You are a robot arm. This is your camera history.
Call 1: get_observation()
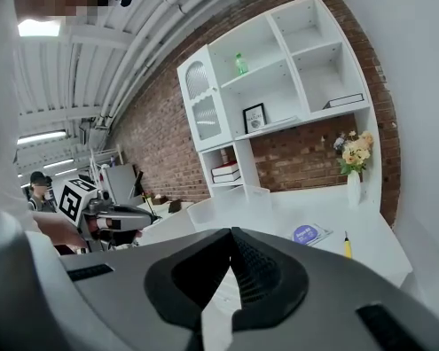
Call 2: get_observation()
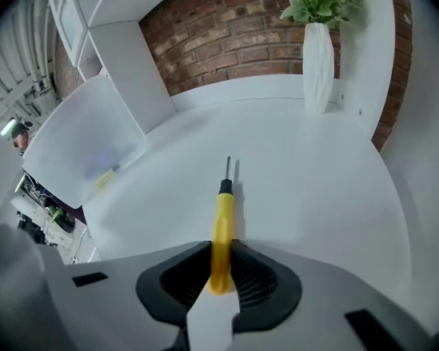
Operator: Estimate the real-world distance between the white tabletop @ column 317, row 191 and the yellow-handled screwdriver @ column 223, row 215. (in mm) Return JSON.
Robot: {"value_mm": 114}
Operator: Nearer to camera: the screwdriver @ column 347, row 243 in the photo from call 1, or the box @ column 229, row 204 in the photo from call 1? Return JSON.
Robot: {"value": "screwdriver"}
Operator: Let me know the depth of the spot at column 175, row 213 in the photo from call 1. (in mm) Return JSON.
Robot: {"value_mm": 1363}
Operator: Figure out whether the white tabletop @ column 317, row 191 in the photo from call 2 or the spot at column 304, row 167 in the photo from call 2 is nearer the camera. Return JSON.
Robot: {"value": "white tabletop @ column 317, row 191 in the photo from call 2"}
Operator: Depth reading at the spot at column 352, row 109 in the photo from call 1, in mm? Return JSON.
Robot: {"value_mm": 366}
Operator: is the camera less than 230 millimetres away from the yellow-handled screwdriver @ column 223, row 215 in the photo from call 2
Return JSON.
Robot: {"value": true}
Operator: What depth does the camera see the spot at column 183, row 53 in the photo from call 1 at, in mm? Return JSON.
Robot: {"value_mm": 1103}
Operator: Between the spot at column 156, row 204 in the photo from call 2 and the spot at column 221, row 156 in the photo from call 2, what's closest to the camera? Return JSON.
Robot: {"value": "spot at column 156, row 204 in the photo from call 2"}
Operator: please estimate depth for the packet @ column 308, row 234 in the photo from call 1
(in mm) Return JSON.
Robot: {"value_mm": 486}
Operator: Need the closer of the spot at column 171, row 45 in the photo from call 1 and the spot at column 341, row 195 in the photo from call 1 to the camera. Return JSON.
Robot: {"value": "spot at column 341, row 195 in the photo from call 1"}
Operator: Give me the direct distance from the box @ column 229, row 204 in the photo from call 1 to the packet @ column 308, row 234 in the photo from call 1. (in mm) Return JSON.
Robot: {"value_mm": 436}
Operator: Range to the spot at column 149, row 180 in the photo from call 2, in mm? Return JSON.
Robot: {"value_mm": 220}
